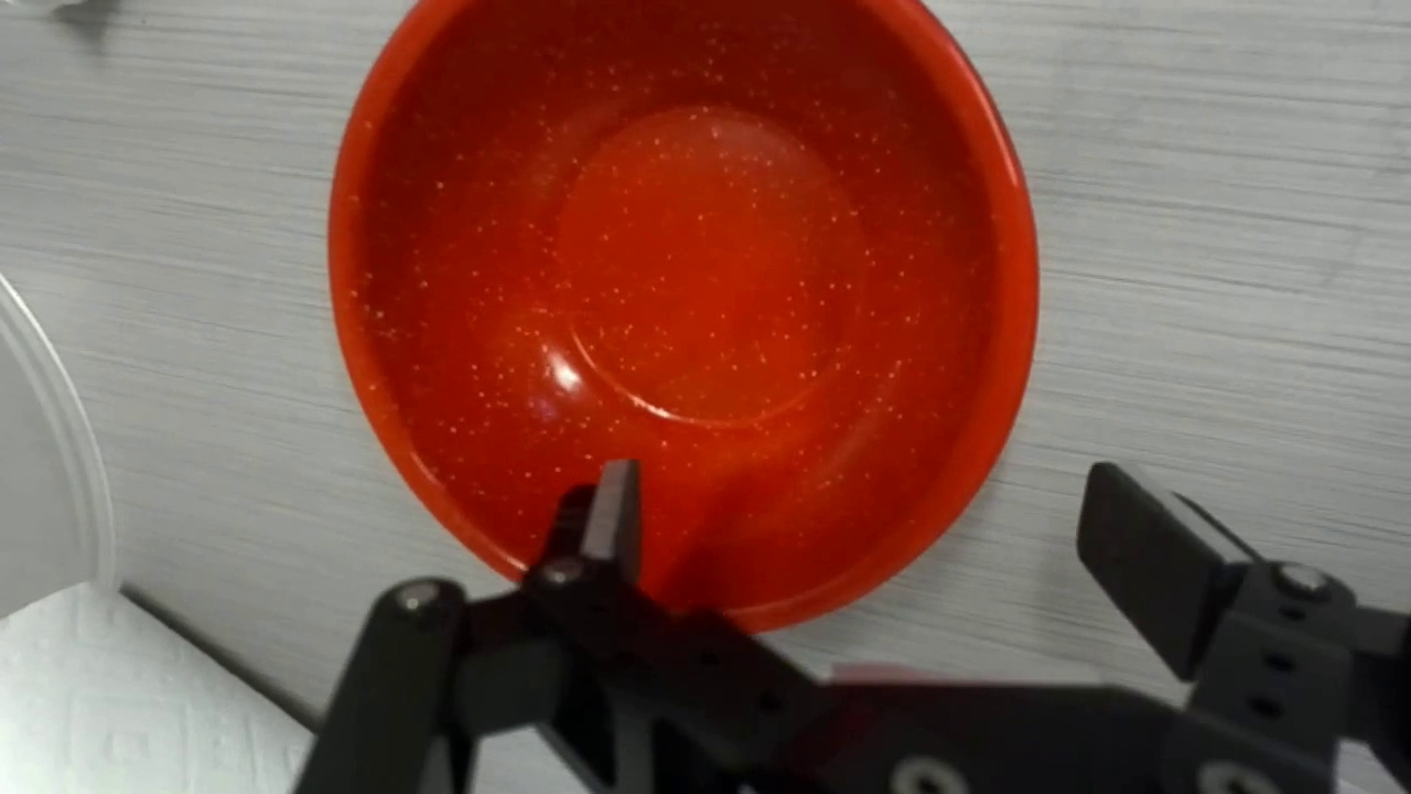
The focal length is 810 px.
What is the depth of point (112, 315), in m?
0.309
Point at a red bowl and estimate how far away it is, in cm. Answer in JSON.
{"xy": [684, 257], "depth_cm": 22.8}
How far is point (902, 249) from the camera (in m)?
0.199
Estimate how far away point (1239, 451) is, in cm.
21.1
